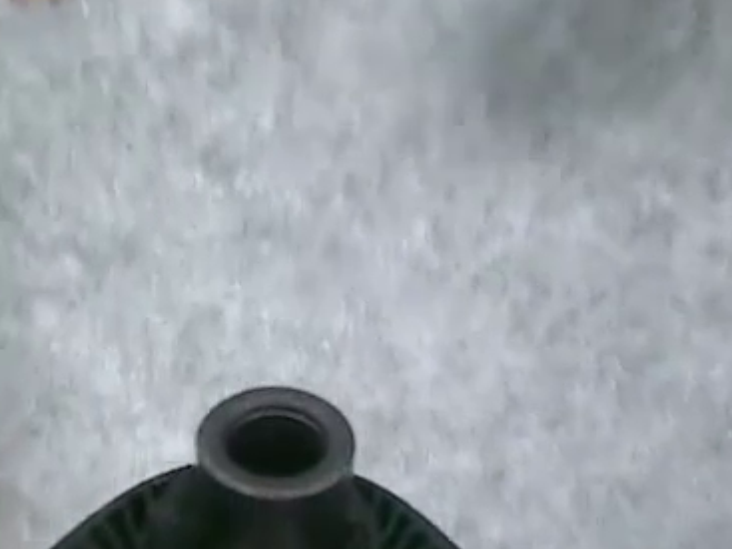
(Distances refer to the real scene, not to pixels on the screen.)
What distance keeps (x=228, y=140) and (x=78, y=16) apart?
44mm

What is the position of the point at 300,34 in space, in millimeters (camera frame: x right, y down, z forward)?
(-15, -55, 212)

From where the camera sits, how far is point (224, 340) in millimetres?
227

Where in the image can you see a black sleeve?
(276, 472)

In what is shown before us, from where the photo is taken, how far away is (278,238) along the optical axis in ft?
0.728

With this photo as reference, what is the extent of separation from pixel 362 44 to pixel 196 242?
0.061 meters

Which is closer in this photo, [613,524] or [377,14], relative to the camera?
[377,14]

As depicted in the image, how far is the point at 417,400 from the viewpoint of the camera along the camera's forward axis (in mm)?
229

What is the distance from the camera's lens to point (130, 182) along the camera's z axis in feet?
0.722

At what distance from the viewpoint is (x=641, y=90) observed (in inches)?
8.38

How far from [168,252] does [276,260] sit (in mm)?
27

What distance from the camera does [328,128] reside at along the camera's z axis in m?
0.216

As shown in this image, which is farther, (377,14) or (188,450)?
(188,450)

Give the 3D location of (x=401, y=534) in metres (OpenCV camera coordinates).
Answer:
(0.005, 0.033, 0.114)

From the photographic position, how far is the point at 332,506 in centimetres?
11.0

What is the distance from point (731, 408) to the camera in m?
0.227

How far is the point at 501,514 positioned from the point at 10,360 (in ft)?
0.442
